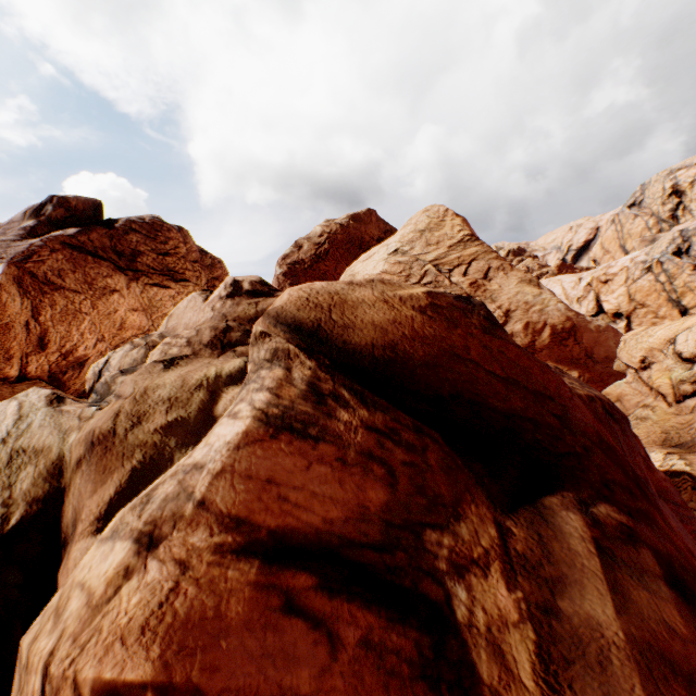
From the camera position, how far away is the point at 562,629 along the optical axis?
3.66 m

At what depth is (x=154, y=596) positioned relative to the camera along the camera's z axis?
2.68m

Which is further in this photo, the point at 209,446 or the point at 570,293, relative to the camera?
the point at 570,293

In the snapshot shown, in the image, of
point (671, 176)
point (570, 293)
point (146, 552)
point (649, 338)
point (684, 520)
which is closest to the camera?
point (146, 552)

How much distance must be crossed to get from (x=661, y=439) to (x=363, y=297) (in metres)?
20.5

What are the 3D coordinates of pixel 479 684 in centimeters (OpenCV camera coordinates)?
(129, 331, 342)

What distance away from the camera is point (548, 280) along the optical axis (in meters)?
70.1

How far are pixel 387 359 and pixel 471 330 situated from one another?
5.59ft

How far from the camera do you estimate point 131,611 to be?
8.39 feet

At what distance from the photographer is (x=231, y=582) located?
118 inches

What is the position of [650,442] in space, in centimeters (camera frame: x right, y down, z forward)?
(1591, 494, 1828)

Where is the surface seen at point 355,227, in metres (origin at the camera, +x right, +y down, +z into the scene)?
(1.21, -20.49, 59.34)

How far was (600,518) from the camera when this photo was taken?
4605mm

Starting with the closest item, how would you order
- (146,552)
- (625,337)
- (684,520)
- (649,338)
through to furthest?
(146,552)
(684,520)
(649,338)
(625,337)

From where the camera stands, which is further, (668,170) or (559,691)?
(668,170)

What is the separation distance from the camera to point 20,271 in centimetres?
2125

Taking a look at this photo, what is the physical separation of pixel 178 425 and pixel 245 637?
3862 millimetres

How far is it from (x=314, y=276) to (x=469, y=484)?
5246cm

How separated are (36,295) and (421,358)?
85.0 ft

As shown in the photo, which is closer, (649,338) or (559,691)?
(559,691)

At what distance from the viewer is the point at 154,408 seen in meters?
6.07

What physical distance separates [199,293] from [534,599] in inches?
436

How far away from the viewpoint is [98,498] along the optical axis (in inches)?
211
